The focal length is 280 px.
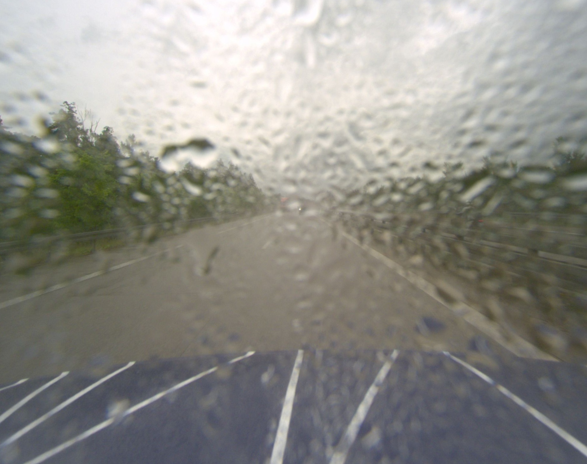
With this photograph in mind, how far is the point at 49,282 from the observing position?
730cm

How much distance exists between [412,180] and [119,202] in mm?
44474

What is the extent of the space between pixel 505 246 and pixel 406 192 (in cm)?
4307

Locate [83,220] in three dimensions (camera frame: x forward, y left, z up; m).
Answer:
(13.94, 10.13, 0.59)

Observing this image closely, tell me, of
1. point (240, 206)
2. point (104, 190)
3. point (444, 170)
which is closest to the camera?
point (104, 190)

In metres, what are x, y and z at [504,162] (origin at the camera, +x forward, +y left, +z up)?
(26.16, -20.31, 6.73)

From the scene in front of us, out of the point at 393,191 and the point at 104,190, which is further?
the point at 393,191

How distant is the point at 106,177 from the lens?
50.8 ft

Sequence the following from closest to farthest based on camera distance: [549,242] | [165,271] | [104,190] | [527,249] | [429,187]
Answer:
[165,271]
[549,242]
[527,249]
[104,190]
[429,187]

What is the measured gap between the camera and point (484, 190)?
96.8ft

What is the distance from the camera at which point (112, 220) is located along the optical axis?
17905 millimetres

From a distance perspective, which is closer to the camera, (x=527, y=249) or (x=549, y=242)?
(x=549, y=242)

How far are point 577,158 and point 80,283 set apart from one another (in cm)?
2870

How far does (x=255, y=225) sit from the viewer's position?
82.1ft

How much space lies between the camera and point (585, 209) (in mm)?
17612

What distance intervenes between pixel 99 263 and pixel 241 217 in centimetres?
3105

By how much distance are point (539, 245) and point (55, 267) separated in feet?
48.9

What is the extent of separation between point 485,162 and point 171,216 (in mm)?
30078

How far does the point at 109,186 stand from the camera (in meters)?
15.2

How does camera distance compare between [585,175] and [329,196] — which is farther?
[585,175]

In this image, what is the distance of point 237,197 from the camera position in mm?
53823

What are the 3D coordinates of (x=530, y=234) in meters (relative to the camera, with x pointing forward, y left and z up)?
(8.76, -7.49, -0.03)

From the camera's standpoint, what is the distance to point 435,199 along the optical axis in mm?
38948
